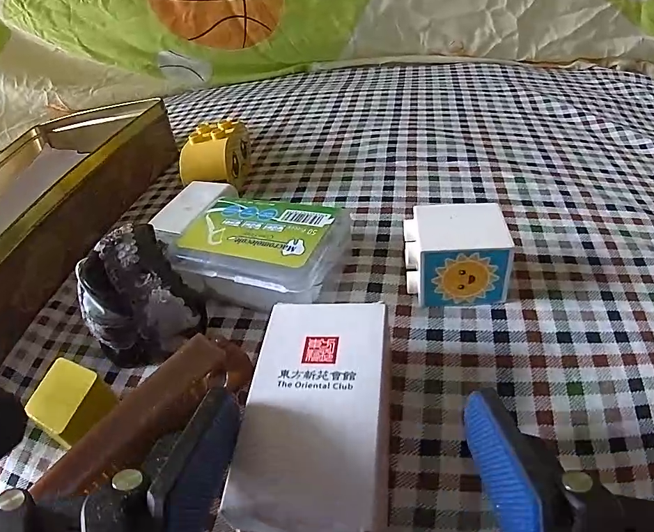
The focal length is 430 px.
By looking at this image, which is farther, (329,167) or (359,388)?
(329,167)

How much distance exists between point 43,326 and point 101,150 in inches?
4.86

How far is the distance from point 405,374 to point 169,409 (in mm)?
85

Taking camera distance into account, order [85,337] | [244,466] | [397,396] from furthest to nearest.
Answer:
1. [85,337]
2. [397,396]
3. [244,466]

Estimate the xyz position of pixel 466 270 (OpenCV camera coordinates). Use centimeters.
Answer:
(5.5, 0.1, 16.1)

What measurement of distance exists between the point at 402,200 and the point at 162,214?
13.8cm

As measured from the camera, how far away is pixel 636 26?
349mm

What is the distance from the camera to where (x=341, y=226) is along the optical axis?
19.2cm

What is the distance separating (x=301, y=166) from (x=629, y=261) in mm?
214

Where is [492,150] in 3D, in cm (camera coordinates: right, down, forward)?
(11.5, -8.2, 27.5)

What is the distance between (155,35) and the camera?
421mm

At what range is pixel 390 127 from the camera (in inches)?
12.51

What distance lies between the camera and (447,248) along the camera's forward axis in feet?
0.52

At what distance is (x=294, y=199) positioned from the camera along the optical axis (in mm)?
258

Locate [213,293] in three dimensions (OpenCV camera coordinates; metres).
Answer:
(-0.053, 0.013, 0.193)

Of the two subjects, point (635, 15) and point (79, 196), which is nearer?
point (79, 196)

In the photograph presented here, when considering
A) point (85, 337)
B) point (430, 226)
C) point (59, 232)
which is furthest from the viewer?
point (59, 232)

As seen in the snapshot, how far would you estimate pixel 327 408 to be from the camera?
0.382ft

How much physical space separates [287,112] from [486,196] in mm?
219

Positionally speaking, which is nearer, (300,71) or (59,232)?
(59,232)

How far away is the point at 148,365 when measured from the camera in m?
0.17

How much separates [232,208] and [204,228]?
1.9cm

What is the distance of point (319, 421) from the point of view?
11.4cm
